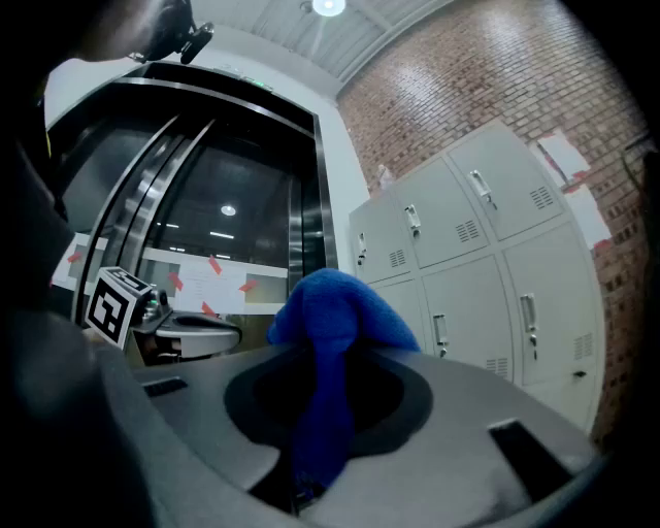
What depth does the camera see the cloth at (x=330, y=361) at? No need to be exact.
approx. 8 centimeters
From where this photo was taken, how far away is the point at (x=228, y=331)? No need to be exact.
approx. 17 centimeters
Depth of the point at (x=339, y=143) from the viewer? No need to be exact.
approx. 140 centimeters
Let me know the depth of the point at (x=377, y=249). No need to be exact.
approx. 70 centimeters
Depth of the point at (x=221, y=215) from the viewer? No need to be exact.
approx. 69 centimeters
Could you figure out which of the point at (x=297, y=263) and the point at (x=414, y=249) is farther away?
the point at (x=297, y=263)
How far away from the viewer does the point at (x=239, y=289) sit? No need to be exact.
approx. 64 centimeters
